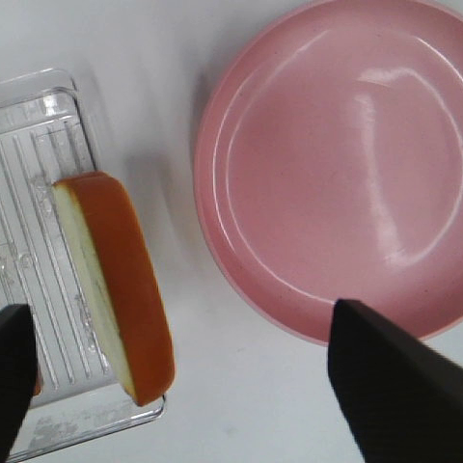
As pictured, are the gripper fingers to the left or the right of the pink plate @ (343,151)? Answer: left
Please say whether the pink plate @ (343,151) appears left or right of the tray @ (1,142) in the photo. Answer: right
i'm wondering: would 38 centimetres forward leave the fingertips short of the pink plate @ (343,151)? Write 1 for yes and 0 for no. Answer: 0
